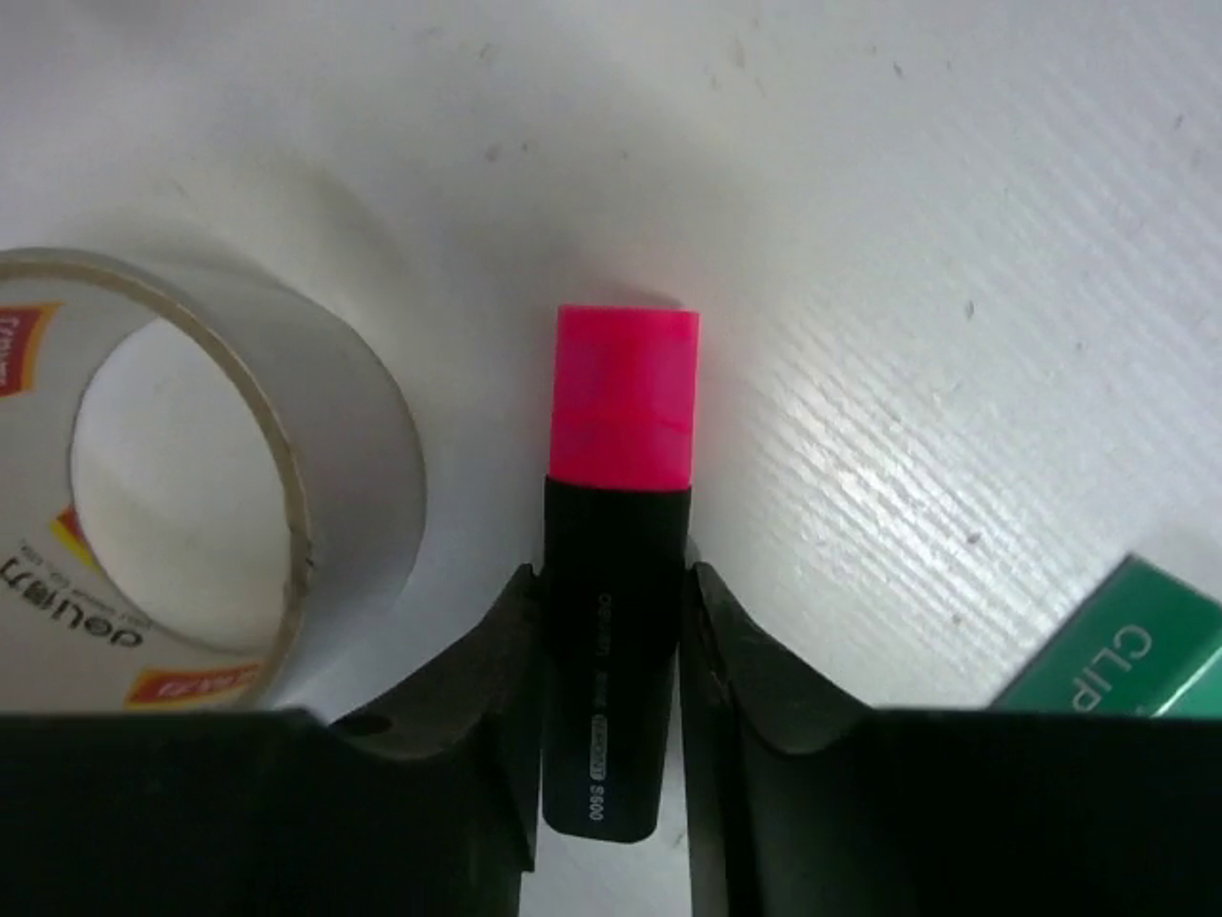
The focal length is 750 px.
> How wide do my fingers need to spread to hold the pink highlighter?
1.0 inches.
